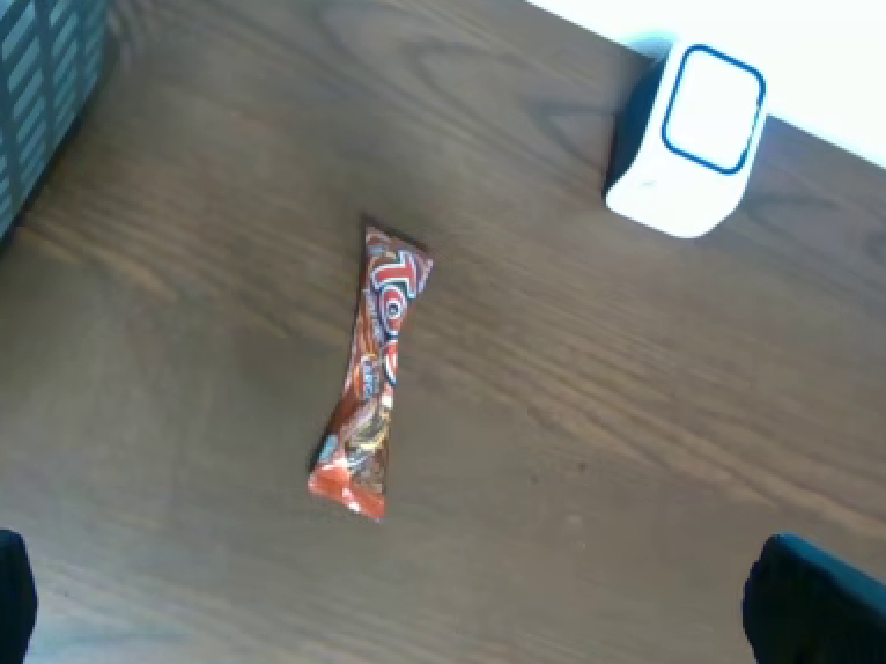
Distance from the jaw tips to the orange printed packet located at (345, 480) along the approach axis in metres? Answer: 0.292
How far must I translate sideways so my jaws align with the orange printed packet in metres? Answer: left: 0.023
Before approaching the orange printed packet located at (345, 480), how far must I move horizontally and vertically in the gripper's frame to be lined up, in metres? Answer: left: 0.023, then down: 0.219
